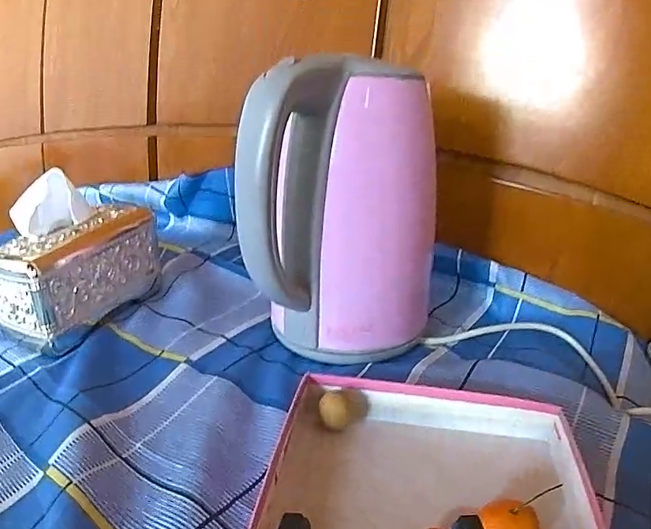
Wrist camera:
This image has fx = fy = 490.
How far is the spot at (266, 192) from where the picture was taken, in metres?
Approximately 0.301 metres.
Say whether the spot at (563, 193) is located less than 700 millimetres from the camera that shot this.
Yes
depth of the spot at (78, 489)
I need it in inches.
Maybe 9.4 inches.
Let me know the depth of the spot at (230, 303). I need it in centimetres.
Approximately 48.5 centimetres.
